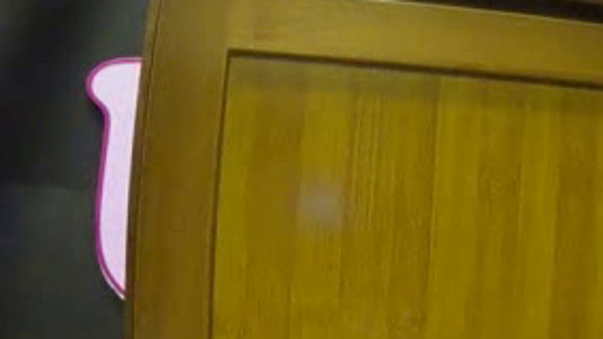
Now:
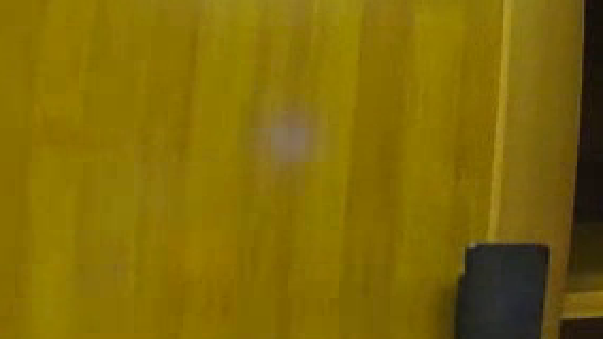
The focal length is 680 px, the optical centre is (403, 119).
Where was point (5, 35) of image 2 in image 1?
[261, 233]
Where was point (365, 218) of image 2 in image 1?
out of view
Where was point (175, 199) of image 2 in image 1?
out of view
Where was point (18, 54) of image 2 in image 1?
[274, 249]
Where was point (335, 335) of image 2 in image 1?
out of view
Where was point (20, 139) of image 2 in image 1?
[281, 319]
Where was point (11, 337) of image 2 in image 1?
out of view
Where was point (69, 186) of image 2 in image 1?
out of view
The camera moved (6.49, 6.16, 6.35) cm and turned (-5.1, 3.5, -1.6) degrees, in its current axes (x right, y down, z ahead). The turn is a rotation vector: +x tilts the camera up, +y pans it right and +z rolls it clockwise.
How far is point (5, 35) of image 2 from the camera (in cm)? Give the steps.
Match in image 1: (261, 233)
Lens distortion: too large to triangulate
Depth ≈ 21.3 cm
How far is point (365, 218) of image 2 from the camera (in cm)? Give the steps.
Match in image 1: out of view, so can't triangulate
Depth ≈ 24.4 cm
